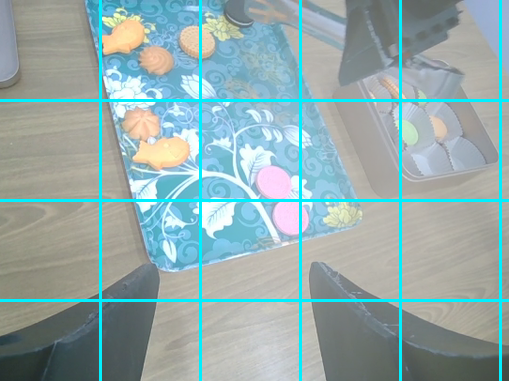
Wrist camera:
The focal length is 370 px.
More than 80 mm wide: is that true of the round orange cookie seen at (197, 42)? no
